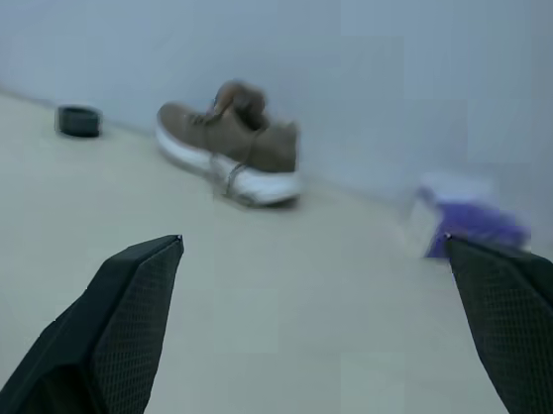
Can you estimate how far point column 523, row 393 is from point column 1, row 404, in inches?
3.4 in
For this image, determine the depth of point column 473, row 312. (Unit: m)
Estimated at 0.092 m.
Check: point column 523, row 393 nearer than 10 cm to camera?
yes
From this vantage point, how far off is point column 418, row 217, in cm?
That's 54.0 cm.
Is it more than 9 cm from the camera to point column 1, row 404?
no
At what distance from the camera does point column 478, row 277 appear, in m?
Somewhere near 0.088 m.
